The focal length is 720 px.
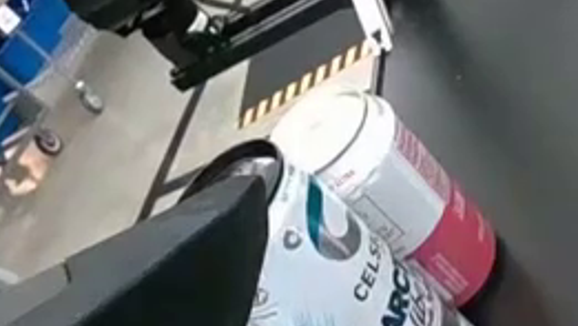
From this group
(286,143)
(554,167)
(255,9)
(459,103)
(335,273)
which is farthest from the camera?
(255,9)

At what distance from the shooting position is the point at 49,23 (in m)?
3.95

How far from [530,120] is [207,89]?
2.72m

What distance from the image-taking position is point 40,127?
3835mm

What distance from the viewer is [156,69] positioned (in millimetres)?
3655

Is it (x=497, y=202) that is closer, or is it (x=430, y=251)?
(x=430, y=251)

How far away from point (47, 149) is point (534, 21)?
3552 millimetres

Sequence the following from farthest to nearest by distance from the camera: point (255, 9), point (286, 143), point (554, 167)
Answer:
point (255, 9)
point (554, 167)
point (286, 143)

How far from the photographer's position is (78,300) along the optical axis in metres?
0.07

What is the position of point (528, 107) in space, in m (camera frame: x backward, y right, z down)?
(-0.427, 0.147, -0.033)

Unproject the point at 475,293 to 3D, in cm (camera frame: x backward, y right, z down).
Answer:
(-37.0, 9.6, 6.8)

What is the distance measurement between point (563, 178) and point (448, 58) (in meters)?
0.17

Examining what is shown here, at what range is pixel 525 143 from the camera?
40.9cm

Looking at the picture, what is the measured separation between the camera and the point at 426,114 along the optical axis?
49.3cm

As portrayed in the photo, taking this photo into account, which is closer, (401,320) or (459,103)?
(401,320)

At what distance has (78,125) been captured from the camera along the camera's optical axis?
3.79 metres

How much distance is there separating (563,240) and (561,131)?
0.07m

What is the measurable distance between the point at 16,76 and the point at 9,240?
87.7 centimetres

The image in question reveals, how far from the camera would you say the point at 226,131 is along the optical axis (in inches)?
106.00

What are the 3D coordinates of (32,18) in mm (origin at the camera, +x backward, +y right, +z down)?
(-3890, -1256, -734)

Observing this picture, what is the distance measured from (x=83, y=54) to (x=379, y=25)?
373.1cm

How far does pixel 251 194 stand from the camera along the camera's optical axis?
4.15 inches
